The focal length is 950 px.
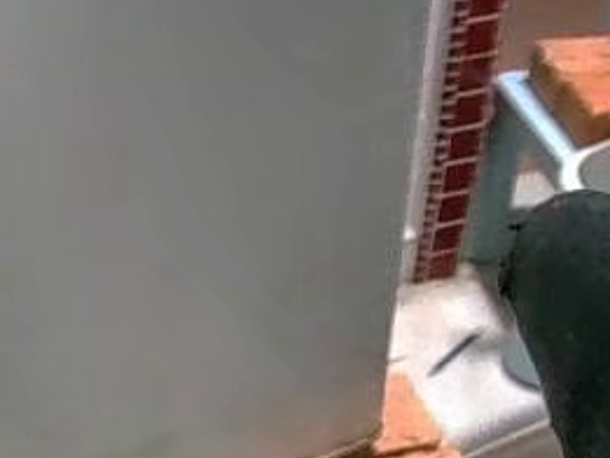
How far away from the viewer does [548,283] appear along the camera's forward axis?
101mm

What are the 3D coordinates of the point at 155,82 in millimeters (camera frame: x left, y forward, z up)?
(85, 526, 83)

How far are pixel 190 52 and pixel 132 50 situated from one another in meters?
0.04

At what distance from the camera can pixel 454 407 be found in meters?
1.16

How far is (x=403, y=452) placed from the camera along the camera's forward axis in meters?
0.87

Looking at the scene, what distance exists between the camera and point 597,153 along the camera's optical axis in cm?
87.6

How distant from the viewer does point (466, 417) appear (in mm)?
1148

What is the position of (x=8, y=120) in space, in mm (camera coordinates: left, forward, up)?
(160, 490, 58)

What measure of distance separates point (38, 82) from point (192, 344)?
24.7 centimetres

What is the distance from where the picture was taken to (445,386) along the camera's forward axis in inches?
46.61

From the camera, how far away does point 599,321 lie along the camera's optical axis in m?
0.09

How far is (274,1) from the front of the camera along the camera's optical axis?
1.767 feet

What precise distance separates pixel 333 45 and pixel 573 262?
497 millimetres

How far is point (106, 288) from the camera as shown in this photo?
59.2 centimetres

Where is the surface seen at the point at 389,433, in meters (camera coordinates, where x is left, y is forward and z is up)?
(-0.071, 0.880, -0.183)
